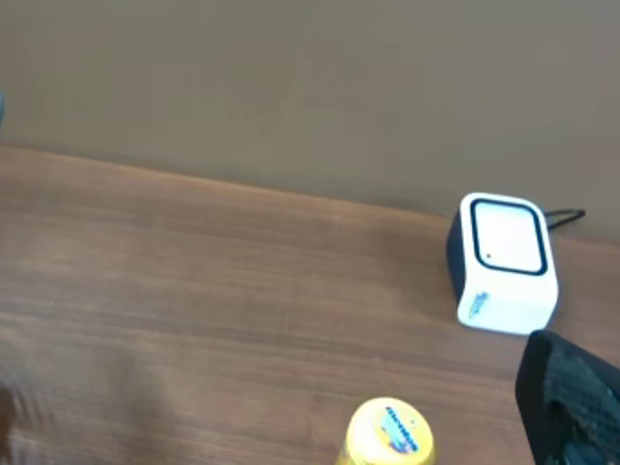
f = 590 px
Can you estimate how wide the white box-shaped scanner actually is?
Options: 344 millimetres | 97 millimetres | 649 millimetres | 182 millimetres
97 millimetres
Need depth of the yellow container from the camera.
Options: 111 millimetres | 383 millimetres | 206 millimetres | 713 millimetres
383 millimetres
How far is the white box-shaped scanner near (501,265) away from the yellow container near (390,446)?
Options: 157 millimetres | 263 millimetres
263 millimetres
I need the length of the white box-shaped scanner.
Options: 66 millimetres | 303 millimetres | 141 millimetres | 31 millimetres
141 millimetres
